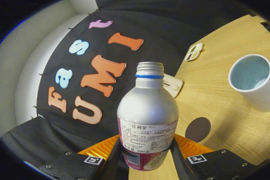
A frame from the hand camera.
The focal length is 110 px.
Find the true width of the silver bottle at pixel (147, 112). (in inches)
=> 2.4 in.
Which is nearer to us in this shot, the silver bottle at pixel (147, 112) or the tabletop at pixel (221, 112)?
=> The silver bottle.
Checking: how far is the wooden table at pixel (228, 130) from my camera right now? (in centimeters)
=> 20.9 cm.
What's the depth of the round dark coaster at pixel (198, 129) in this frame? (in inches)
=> 12.4 in.
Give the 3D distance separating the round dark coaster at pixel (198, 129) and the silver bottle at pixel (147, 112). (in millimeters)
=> 301 mm.
